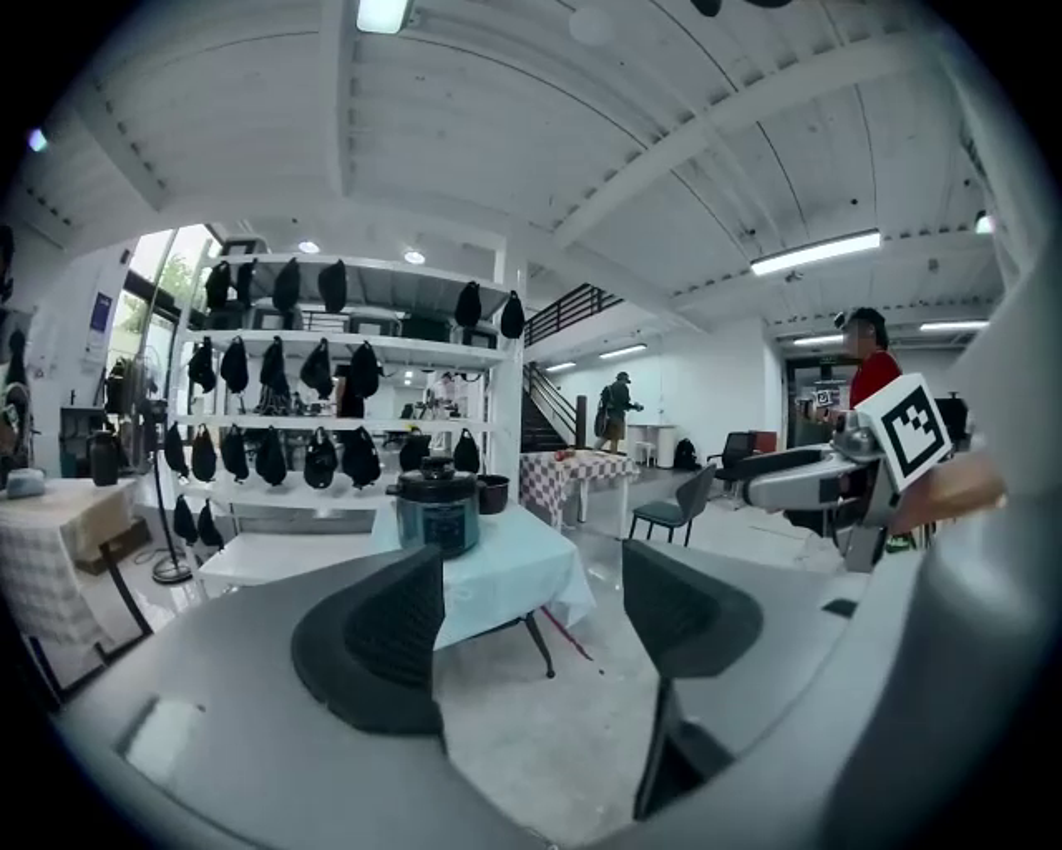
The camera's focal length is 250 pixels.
Guess the length of the lid @ (437, 485). Roughly is fine.
Answer:
Roughly 22 cm at its longest.
